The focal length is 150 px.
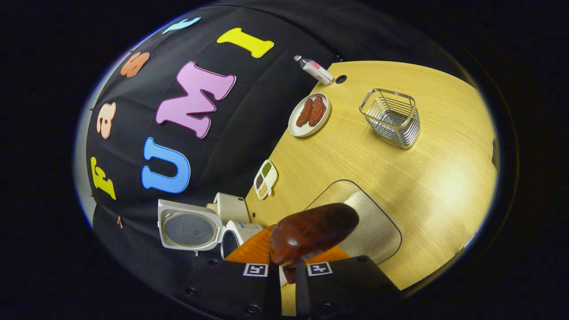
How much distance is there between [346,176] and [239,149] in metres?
0.529

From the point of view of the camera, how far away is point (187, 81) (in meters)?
0.428

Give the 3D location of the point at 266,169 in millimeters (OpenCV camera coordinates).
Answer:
(-79, 26, 609)

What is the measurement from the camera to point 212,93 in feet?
1.662

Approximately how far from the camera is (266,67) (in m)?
0.535

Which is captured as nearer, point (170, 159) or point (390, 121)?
point (390, 121)

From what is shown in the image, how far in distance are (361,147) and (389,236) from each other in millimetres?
231

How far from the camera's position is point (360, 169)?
287 mm

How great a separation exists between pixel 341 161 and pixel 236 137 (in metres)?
0.501

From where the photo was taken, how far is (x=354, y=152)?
1.032ft

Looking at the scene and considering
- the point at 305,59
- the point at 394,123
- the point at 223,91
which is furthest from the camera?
the point at 223,91

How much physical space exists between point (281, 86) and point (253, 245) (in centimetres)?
71.9

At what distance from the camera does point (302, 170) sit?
1.484 ft

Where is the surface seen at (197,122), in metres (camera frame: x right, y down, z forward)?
(-0.406, -0.216, 0.537)

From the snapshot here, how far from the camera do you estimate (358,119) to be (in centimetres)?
32.5

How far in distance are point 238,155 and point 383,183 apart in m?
0.631

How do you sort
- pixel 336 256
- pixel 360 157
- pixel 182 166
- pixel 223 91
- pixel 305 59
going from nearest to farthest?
pixel 336 256
pixel 360 157
pixel 305 59
pixel 223 91
pixel 182 166

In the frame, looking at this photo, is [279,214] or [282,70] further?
[282,70]

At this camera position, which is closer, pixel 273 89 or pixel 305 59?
pixel 305 59

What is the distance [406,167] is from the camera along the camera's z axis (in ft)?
0.646

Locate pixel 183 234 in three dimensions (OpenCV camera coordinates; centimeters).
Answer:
(-35.6, 28.3, 33.9)

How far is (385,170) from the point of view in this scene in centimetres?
23.7

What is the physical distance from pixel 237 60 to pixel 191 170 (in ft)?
2.187
